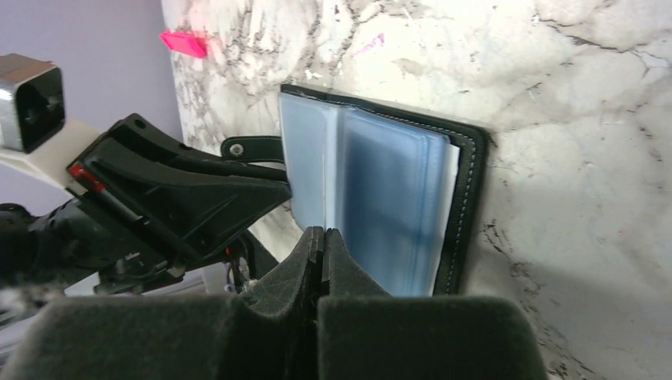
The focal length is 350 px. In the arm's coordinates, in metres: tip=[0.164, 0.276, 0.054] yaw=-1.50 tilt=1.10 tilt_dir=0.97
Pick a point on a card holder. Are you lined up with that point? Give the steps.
Card holder: pixel (386, 162)
Spot straight below the gripper: (386, 219)
Gap right in the image ≈ 0.001 m
Gap up in the image ≈ 0.028 m
Image right, in the arm's axes = (cos(yaw), sin(yaw)) = (cos(-1.50), sin(-1.50)) = (0.071, -0.997)
Image up, in the arm's axes = (-sin(yaw), cos(yaw)) = (0.997, 0.071)
Move = gap right · image right + gap up · image up = 0.001 · (0.071, -0.997) + 0.028 · (0.997, 0.071) = (0.028, 0.001) m
New position = tip + move = (0.164, 0.276) + (0.028, 0.001) = (0.192, 0.277) m
Distance to move = √(0.028² + 0.001²) = 0.028 m
Lined up (within 0.02 m)? 0.028 ≥ 0.02, so no
